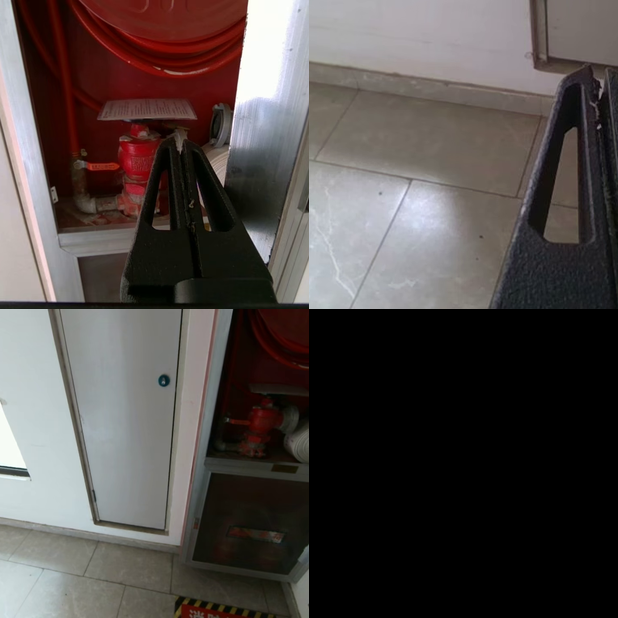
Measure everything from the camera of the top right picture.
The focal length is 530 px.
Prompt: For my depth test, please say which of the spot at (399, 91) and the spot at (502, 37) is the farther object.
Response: the spot at (399, 91)

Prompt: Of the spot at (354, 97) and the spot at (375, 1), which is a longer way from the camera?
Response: the spot at (354, 97)

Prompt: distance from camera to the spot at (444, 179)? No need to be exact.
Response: 1.4 m

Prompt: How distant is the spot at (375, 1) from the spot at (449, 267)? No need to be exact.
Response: 0.7 m

